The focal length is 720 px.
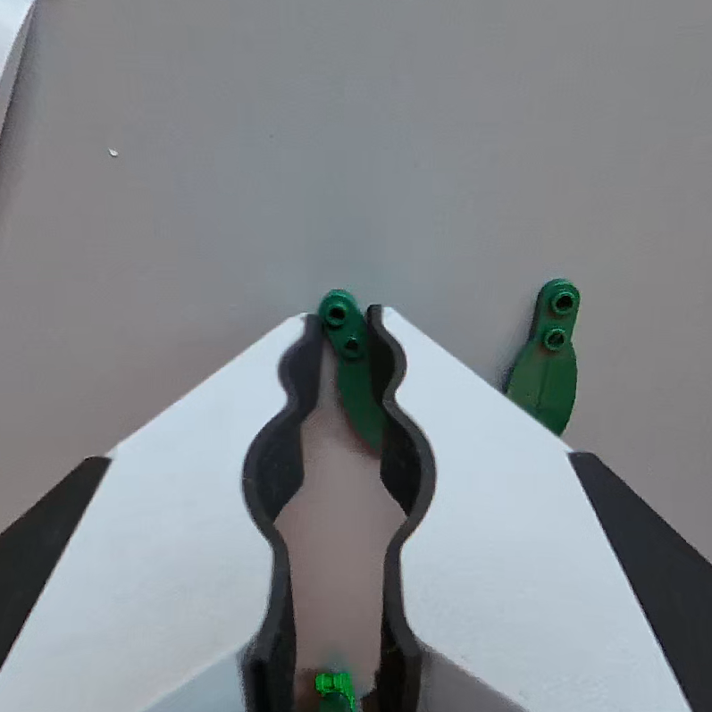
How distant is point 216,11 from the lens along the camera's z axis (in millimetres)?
126

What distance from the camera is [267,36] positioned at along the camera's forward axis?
0.418ft

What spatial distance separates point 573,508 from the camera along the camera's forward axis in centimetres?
8.6

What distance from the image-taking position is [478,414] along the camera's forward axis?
10.3 centimetres

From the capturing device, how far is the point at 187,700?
0.213 ft

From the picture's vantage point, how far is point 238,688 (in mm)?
68

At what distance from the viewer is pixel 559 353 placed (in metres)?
0.155

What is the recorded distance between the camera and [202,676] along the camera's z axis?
66mm
